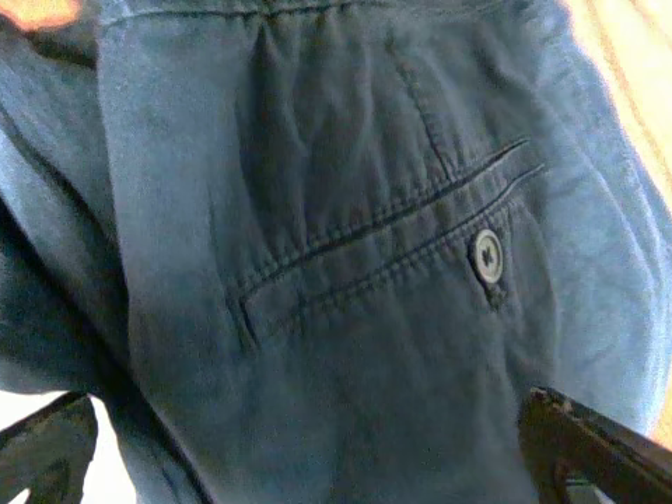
What's the range from the camera to the spot at pixel [650, 451]?
7.0 centimeters
I want to know how far the spot at pixel [42, 443] is from the camera.
7.4 centimeters
depth check: the spot at pixel [630, 63] vs the spot at pixel [570, 424], which is farther
the spot at pixel [630, 63]
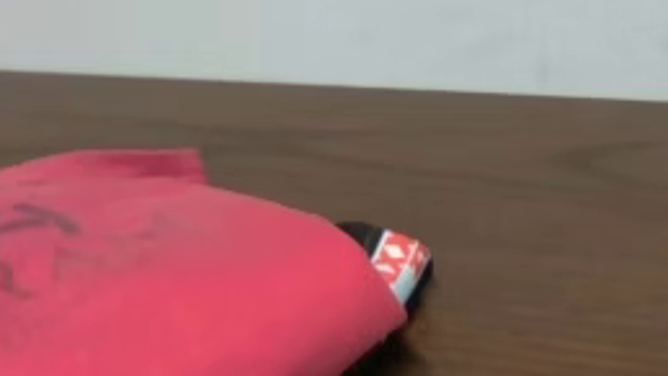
What's the range from the camera to the spot at pixel [217, 307]?
29.2 centimeters
I want to know how far the spot at pixel [496, 307] is from the camera.
39.7 centimeters
depth check: the spot at pixel [248, 261] vs the spot at pixel [542, 230], which is farther
the spot at pixel [542, 230]
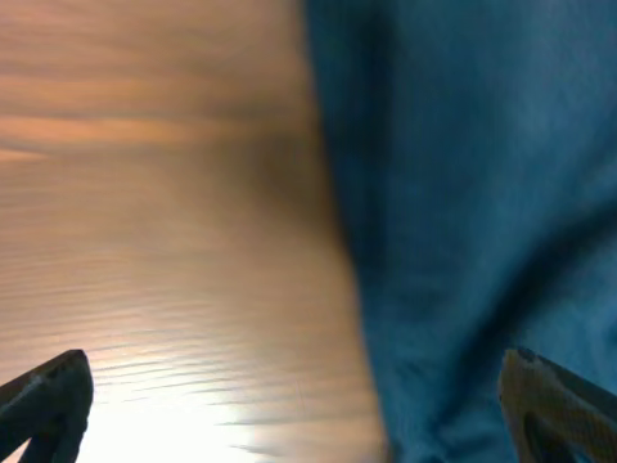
What's the range from the camera to the spot at pixel [122, 80]?
23.6 centimeters
I want to know how far the spot at pixel [305, 107] is from the camera.
25.1 centimeters
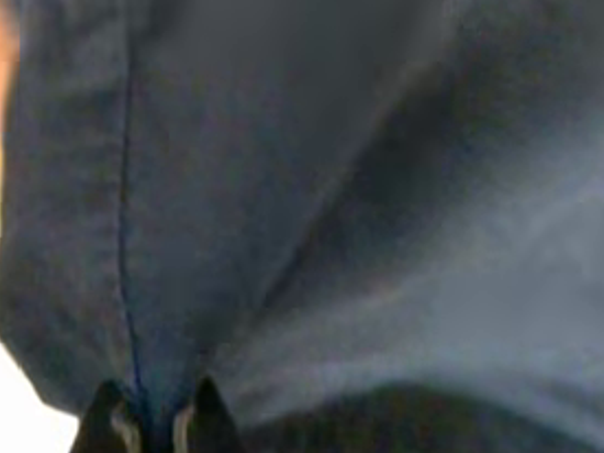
What's the range from the camera to the spot at pixel [58, 20]?
23.0 centimeters
I want to know how far the spot at pixel [7, 418] is from the camera.
24.5 centimeters
